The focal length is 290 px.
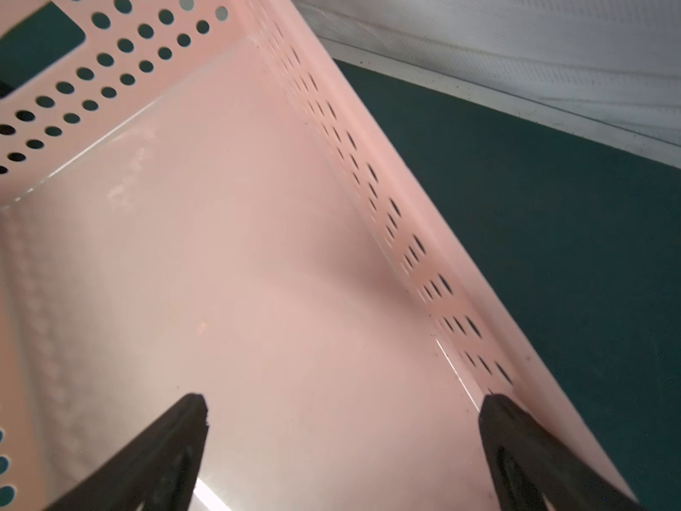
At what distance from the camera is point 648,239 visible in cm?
15.3

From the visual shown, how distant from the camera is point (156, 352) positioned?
17.3cm

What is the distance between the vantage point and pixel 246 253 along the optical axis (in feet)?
0.588

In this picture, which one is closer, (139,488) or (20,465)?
(139,488)

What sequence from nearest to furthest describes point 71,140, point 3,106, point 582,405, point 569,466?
point 569,466
point 582,405
point 3,106
point 71,140

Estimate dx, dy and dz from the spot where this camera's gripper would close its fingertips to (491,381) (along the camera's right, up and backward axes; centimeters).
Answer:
(5.9, 0.4, -1.5)

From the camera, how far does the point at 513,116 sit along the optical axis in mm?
176

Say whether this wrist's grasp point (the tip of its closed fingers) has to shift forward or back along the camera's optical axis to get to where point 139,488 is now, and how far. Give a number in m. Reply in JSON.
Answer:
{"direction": "back", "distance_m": 0.029}

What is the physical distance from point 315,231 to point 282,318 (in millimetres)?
52

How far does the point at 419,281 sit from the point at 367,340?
0.045 metres

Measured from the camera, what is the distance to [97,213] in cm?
19.5

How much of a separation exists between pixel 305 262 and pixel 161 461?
111 millimetres

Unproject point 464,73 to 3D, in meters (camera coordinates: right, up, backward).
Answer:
(0.079, 0.110, -0.184)

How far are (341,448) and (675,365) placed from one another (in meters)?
0.167

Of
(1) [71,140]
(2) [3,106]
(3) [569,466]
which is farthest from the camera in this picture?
(1) [71,140]

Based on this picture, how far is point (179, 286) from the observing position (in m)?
0.179

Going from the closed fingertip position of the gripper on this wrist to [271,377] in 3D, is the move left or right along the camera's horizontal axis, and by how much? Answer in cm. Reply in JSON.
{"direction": "left", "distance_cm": 3.8}

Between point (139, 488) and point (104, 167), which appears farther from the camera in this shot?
point (104, 167)

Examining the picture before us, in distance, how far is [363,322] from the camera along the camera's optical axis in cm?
16.1

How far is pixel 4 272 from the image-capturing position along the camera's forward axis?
194mm

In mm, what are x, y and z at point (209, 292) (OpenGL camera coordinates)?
(-81, -21, -177)

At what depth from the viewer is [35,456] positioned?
162mm

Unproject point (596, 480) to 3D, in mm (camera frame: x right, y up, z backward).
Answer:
(53, -44, -61)

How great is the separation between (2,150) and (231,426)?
0.219 meters

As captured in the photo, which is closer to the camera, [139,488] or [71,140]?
[139,488]

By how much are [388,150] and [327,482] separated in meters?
0.153

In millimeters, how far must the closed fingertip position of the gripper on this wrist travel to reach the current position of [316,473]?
79
